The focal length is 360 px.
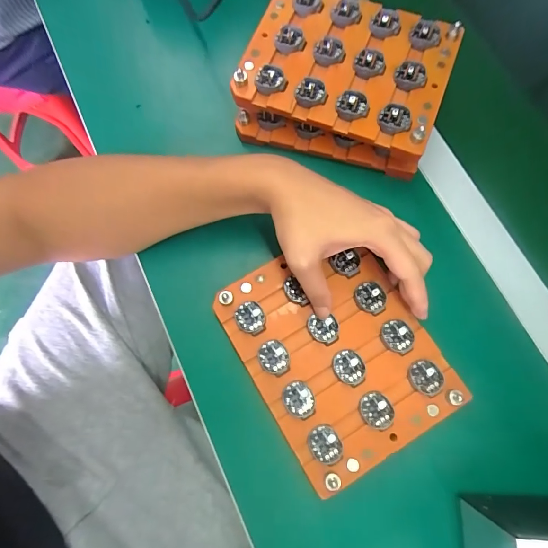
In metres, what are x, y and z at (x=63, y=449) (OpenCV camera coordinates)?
(-0.227, 0.190, 0.391)

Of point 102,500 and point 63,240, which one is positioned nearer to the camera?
point 63,240

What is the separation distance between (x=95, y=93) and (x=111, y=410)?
0.555m

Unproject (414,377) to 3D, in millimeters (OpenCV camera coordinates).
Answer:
(116, 86, 301)

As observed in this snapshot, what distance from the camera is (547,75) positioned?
926mm

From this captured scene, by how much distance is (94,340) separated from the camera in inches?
16.49

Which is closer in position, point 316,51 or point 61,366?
point 316,51

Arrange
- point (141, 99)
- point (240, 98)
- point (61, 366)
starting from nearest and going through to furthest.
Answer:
point (240, 98), point (61, 366), point (141, 99)

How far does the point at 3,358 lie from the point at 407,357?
46.8 centimetres

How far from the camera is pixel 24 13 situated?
0.646 m

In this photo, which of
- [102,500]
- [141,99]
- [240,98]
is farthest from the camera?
[141,99]

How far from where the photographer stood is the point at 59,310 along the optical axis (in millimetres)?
426

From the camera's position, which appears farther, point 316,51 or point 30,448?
point 30,448

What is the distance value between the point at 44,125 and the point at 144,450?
1.258m

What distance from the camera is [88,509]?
0.366 metres

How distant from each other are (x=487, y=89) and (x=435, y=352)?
1162 millimetres

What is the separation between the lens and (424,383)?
11.79 inches

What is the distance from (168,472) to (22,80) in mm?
852

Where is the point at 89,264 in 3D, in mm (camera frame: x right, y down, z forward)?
(-216, -11, 424)

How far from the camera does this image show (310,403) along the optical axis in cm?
29.6

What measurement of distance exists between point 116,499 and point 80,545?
46mm

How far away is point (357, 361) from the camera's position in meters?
0.304

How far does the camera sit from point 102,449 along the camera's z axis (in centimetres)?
39.6
